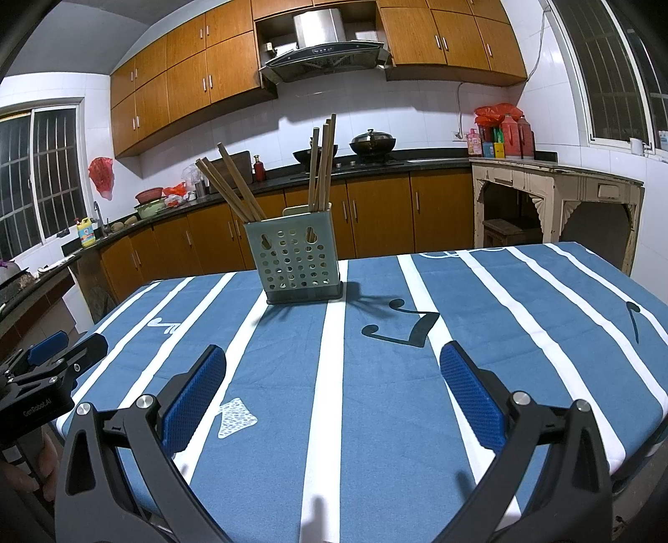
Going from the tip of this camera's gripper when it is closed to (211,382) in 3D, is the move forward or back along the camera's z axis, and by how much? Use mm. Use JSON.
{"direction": "back", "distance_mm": 39}

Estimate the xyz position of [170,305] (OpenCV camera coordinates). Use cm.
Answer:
(-34.8, 7.4, 46.8)

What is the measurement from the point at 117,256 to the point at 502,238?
2307mm

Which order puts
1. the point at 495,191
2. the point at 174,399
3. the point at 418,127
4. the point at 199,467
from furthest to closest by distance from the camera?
the point at 418,127, the point at 495,191, the point at 199,467, the point at 174,399

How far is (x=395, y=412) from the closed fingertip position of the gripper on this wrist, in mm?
131

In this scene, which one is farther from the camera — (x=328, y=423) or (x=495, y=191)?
(x=495, y=191)

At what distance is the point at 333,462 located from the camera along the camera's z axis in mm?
167

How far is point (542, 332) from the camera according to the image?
0.242m

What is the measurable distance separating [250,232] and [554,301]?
484 millimetres

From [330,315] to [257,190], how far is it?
1345 millimetres

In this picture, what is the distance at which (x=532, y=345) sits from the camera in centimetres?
22.9

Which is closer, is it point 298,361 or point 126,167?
point 298,361

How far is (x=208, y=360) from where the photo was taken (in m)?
0.091

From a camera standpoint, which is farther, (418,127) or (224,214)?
(418,127)

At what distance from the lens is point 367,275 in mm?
475

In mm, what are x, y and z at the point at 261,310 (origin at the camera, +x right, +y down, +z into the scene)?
(-117, 65, 410)

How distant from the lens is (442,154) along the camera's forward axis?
179.4 centimetres

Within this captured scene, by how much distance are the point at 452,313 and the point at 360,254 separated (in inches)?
51.55

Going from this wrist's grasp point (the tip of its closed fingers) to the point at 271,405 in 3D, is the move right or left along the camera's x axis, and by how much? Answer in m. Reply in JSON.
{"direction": "left", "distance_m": 0.063}

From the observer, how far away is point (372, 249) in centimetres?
160.3

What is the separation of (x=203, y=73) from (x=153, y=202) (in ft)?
4.004

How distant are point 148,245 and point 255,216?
180.6 cm

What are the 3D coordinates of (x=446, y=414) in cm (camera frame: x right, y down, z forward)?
(10.1, 12.8, 18.9)

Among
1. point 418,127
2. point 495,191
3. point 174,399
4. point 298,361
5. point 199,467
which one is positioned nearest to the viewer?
point 174,399

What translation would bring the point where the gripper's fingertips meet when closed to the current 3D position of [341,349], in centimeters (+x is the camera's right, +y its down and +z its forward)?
(0.9, 5.7, 17.0)

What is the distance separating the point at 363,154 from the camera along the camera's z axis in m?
1.604

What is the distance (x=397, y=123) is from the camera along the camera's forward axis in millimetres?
1744
